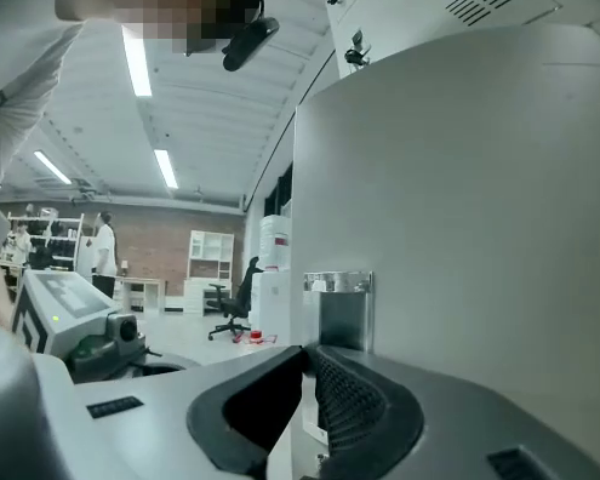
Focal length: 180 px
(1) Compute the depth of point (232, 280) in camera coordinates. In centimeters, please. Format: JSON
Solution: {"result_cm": 428.8}
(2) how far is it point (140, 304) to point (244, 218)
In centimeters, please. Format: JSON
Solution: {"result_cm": 329.9}
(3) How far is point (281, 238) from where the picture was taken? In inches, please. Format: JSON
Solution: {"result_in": 60.7}
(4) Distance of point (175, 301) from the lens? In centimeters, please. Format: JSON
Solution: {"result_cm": 372.9}
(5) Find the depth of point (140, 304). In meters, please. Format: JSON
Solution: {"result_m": 3.319}
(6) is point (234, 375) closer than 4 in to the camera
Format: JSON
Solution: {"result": true}
